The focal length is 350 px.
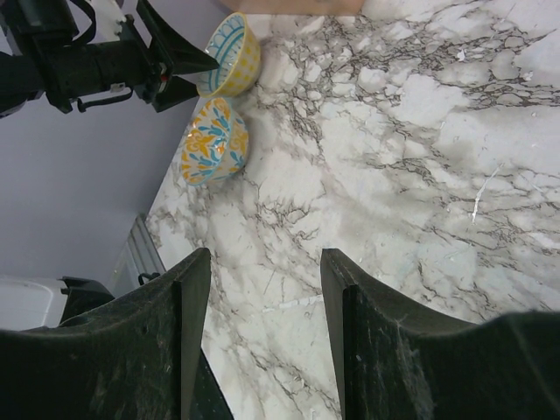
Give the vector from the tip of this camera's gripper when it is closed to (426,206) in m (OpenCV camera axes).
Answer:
(0.115, -0.022, 0.108)

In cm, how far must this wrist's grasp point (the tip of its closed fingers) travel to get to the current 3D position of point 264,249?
23.8

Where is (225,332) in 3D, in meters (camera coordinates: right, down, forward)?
(-0.066, 0.142, 0.403)

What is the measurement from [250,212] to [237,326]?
0.135 m

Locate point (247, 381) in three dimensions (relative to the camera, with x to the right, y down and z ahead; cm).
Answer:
(-3.6, 17.7, 35.6)

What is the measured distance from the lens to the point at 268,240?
1.267ft

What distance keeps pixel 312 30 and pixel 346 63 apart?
95 mm

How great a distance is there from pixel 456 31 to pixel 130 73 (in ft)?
1.176

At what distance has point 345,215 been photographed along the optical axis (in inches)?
12.31

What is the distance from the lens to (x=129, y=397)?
0.225ft

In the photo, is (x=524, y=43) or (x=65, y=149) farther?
(x=65, y=149)

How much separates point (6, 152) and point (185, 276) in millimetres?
626

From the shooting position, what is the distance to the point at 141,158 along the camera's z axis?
0.668 meters

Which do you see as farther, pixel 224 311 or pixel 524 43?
pixel 224 311

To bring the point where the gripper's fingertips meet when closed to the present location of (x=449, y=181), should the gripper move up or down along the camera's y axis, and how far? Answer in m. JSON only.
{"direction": "up", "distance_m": 0.040}

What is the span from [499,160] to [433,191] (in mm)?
47

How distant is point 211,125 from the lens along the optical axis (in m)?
0.485

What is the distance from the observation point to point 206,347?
423mm

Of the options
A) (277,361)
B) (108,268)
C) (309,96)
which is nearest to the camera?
(277,361)

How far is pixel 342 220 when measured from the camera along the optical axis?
31.4 cm

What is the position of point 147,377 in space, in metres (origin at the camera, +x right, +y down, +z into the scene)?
(-0.030, 0.037, 0.076)

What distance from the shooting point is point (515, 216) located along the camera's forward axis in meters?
0.212

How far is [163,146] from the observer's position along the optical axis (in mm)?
678

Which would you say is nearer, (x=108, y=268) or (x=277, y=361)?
(x=277, y=361)

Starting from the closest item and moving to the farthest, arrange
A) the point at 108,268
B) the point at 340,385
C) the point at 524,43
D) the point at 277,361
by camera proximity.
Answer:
the point at 340,385 → the point at 524,43 → the point at 277,361 → the point at 108,268

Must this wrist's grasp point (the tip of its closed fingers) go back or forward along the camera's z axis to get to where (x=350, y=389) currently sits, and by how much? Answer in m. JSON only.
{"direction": "back", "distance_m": 0.055}

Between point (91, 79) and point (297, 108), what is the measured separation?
235 mm
